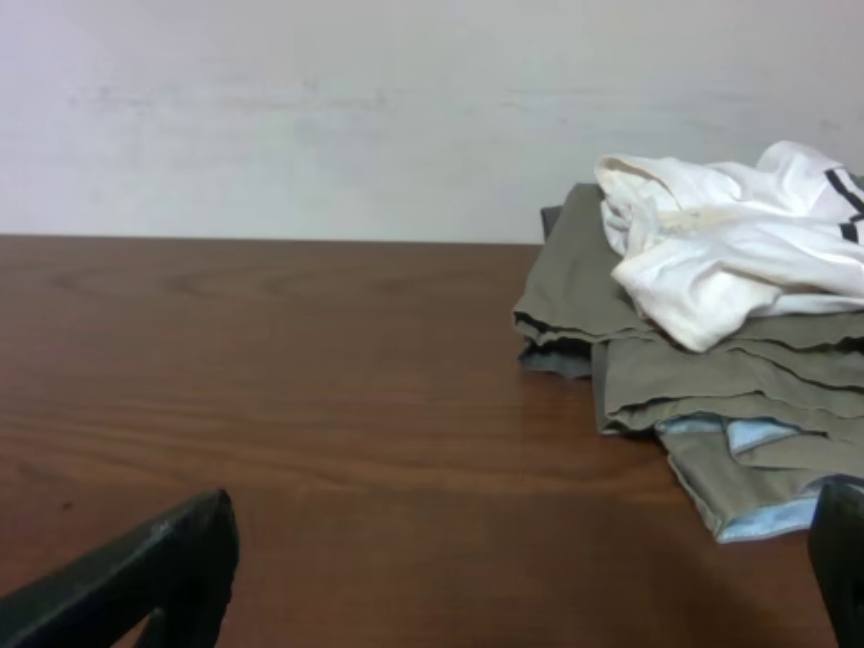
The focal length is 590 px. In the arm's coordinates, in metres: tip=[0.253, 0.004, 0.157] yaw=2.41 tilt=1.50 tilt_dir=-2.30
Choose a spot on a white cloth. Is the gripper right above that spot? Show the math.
White cloth: at (726, 231)
Spot straight below the gripper: below the picture
Gap right in the picture ≈ 0.127 m
Gap up in the picture ≈ 0.288 m
Picture right, in the arm's axes = (cos(yaw), sin(yaw)) = (cos(2.41), sin(2.41)) = (-0.744, 0.668)
Picture up, in the arm's axes = (-sin(yaw), cos(yaw)) = (-0.668, -0.744)
Move = gap right * picture right + gap up * picture up = 0.127 * (-0.744, 0.668) + 0.288 * (-0.668, -0.744) = (-0.287, -0.129) m
Target = tip + move = (0.253, 0.004) + (-0.287, -0.129) = (-0.034, -0.125) m
Distance to move = sqrt((-0.287)^2 + (-0.129)^2) = 0.315 m
Lined up (within 0.02 m)? 0.315 >= 0.02, so no
